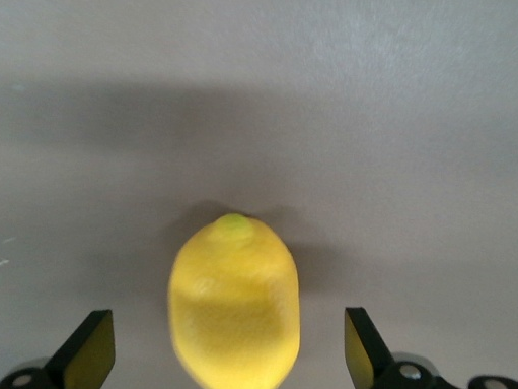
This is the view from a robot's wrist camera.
[INFO] the lemon @ x=234, y=308 sideways correction: 0.002 meters right
[INFO] vertical end effector jog to the lemon @ x=234, y=308 in wrist frame: 0.003 meters up
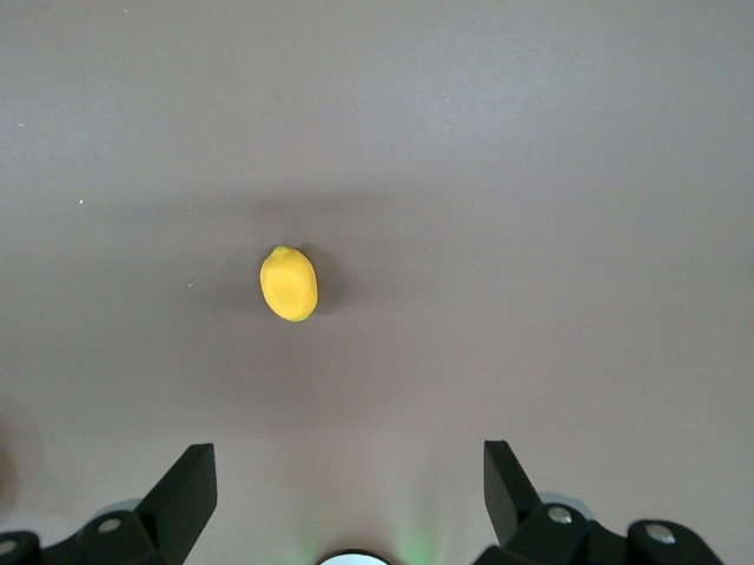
[INFO] the lemon sideways correction: 0.087 meters left
[INFO] vertical end effector jog to the lemon in wrist frame: 0.020 meters up
